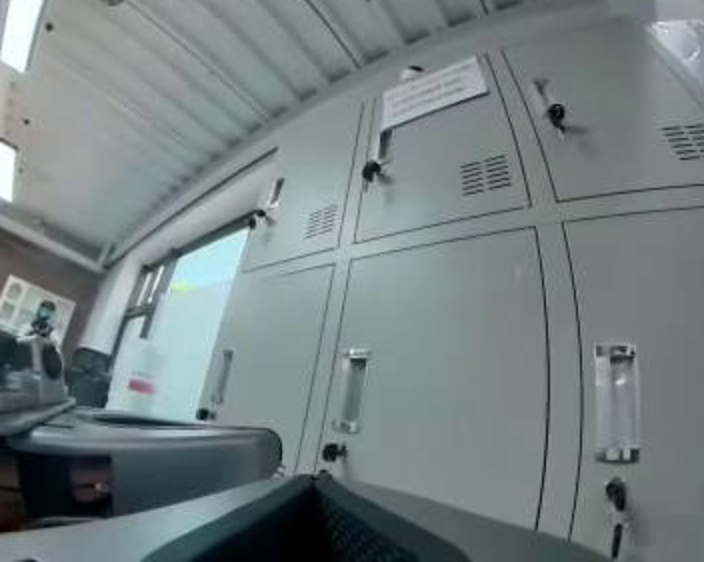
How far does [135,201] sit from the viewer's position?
2.711 meters

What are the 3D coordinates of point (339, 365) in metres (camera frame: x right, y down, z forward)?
(-0.016, 0.111, 0.390)

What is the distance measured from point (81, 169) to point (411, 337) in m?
3.480

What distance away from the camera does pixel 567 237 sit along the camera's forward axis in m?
0.307

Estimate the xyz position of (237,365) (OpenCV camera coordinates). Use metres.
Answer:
(-0.206, 0.150, 0.503)

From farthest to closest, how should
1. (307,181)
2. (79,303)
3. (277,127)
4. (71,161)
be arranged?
1. (79,303)
2. (71,161)
3. (277,127)
4. (307,181)

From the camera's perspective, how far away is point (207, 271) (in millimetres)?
2461

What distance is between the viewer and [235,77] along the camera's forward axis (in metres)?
1.623

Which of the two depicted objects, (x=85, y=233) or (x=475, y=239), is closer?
(x=475, y=239)

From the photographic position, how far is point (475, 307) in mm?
330

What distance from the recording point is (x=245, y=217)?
92.96 inches

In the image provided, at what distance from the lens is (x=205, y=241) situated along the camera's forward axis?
8.866ft

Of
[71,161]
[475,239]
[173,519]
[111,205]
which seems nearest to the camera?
[173,519]

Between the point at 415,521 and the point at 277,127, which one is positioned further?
the point at 277,127

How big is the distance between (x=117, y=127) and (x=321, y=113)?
168.1 cm

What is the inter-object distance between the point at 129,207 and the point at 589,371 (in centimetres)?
379.4

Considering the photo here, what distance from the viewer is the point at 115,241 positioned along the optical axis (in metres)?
3.488

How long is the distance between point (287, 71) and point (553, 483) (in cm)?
205.5

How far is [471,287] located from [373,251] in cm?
15.8

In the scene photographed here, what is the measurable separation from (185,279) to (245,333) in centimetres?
258.2

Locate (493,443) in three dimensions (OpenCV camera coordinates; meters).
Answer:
(0.138, 0.150, 0.254)

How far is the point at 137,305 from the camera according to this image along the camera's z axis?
125.85 inches

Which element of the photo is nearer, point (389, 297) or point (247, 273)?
point (389, 297)
